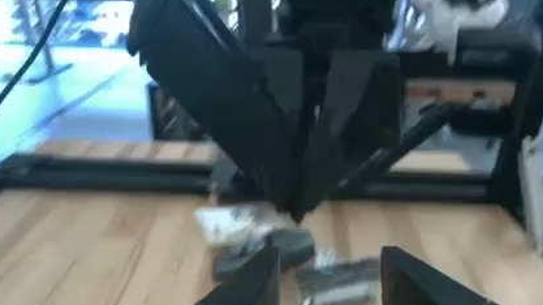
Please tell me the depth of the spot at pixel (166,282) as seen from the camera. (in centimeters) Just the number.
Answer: 44.0
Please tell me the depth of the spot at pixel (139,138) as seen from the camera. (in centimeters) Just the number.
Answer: 296.9
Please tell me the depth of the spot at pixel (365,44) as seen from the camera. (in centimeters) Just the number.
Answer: 20.8
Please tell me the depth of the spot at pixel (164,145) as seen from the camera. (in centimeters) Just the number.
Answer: 77.1
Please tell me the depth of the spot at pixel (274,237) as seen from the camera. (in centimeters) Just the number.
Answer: 45.0
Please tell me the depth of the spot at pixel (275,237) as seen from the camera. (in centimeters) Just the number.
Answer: 45.0
